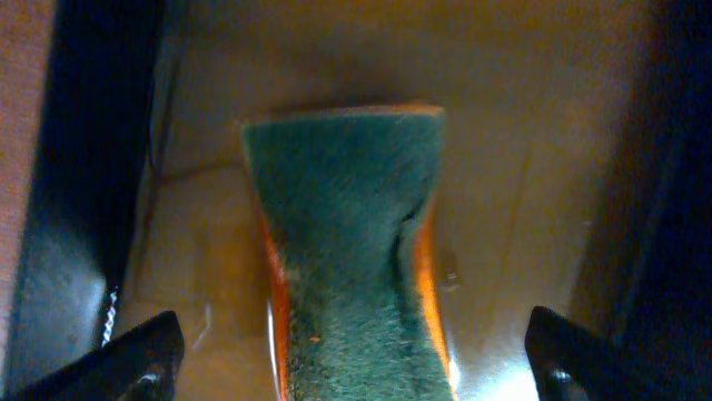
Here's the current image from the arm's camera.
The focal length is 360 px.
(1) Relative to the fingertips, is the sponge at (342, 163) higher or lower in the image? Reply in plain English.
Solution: The sponge at (342, 163) is higher in the image.
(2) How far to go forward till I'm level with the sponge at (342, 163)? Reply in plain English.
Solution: To be level with the sponge at (342, 163), the gripper must still advance 3.2cm.
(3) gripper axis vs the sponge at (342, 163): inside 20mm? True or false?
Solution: false
